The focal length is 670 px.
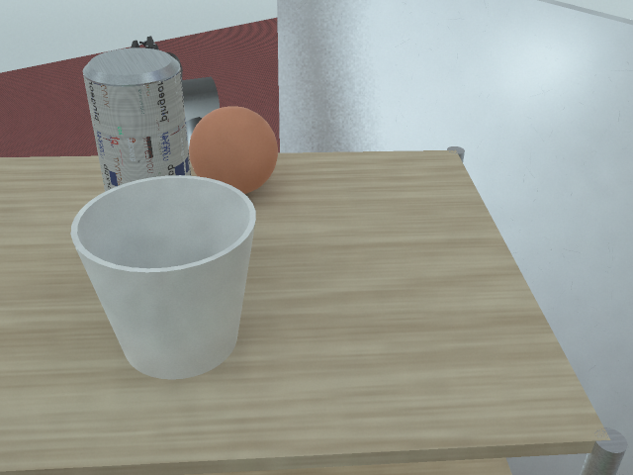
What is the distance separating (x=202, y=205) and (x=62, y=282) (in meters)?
0.117

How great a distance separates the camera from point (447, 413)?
342 millimetres

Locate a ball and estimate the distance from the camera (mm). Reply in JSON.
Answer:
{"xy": [233, 147], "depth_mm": 477}

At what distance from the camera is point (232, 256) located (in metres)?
0.322

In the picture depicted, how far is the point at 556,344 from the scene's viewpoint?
38.5 cm

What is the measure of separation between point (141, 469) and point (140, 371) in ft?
0.198

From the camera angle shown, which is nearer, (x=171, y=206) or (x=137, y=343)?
(x=137, y=343)

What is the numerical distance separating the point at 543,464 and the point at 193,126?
860mm

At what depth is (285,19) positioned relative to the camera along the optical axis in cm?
137.4

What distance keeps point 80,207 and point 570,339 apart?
83.3cm

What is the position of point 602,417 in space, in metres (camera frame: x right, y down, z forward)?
(0.459, 0.288, 1.071)

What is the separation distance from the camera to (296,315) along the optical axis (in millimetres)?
404

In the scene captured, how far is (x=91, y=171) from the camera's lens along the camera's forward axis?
1.804 feet

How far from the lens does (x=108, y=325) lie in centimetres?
39.5

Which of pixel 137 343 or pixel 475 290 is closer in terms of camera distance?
pixel 137 343

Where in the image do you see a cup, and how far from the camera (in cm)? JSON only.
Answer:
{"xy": [174, 301], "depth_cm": 31.8}

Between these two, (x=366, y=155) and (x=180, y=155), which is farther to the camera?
(x=366, y=155)

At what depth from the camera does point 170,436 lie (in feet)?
1.074

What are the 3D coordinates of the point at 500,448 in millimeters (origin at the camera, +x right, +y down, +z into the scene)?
(90, 103, 326)
